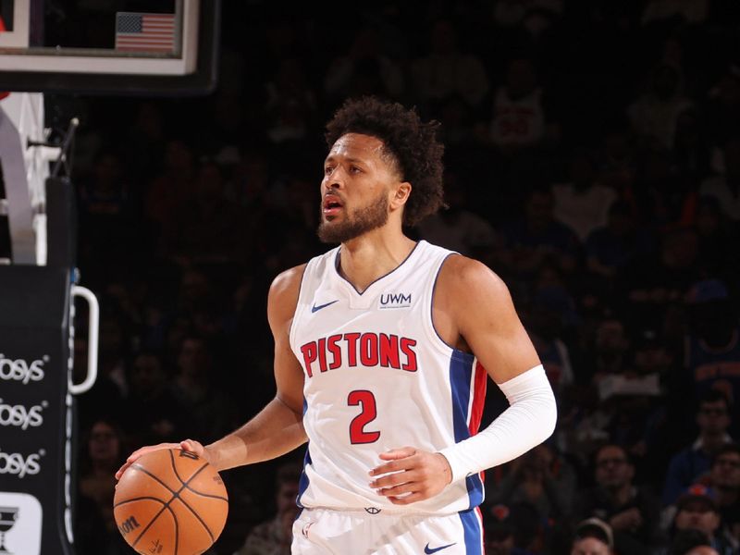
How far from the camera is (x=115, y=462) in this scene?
12.4 metres

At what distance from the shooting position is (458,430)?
627 centimetres

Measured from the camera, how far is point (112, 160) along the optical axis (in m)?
15.7

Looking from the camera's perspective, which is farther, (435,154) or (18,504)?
(18,504)

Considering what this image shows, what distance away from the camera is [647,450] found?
12992 millimetres

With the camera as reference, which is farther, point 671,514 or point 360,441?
point 671,514

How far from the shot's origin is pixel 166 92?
680 centimetres

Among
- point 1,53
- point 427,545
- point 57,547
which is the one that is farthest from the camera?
point 57,547

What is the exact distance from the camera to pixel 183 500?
245 inches

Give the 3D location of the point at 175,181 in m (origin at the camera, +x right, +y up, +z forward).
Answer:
(-1.35, 0.66, 15.73)

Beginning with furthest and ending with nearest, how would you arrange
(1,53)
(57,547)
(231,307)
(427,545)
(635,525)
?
(231,307)
(635,525)
(57,547)
(1,53)
(427,545)

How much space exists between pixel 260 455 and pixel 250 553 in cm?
507

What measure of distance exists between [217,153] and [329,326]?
10.0 m

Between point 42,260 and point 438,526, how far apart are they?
15.9ft

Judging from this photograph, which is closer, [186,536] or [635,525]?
[186,536]

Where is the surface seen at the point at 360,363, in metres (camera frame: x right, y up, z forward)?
(-0.03, -0.24, 6.32)

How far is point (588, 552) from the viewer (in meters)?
11.0

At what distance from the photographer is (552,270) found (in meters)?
14.5

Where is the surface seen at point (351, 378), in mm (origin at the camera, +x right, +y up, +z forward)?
(-53, -282, 6332)

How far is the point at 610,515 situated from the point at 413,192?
17.2ft

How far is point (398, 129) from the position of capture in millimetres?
6965

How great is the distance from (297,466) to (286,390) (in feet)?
16.7

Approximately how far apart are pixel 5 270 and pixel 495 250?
598 cm
